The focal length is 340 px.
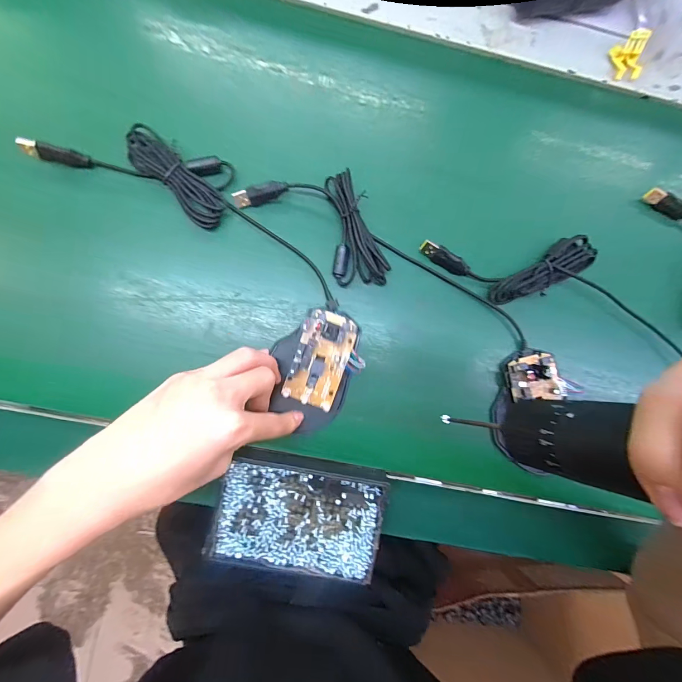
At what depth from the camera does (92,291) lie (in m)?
0.946

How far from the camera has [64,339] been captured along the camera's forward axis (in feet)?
3.099

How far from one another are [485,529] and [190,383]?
287 mm

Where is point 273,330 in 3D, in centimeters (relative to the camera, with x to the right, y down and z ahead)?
(-6.0, -1.0, 30.4)

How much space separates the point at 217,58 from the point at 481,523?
48.4 cm

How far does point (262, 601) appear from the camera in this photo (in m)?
0.343

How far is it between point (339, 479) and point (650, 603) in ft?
0.896

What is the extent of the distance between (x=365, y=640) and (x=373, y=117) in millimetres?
478

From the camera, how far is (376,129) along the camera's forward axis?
0.319 meters

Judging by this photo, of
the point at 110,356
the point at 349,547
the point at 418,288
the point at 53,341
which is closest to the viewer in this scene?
the point at 349,547

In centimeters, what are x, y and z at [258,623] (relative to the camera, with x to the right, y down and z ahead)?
(-7.7, 26.5, 32.1)

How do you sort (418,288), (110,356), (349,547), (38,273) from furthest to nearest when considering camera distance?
(110,356) > (38,273) > (418,288) > (349,547)

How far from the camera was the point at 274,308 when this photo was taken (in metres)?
0.304

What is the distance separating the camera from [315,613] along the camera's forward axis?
0.337 meters

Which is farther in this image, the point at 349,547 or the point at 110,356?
the point at 110,356

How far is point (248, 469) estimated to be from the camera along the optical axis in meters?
0.285

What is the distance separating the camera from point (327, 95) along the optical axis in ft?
1.026

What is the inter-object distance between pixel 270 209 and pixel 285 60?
0.137 meters

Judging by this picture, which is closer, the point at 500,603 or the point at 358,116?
the point at 358,116

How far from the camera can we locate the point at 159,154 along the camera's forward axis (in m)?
0.287

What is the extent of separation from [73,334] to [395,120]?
1.046 m

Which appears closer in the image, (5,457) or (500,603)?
(5,457)

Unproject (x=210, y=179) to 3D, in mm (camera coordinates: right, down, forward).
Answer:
(-113, -140, 296)
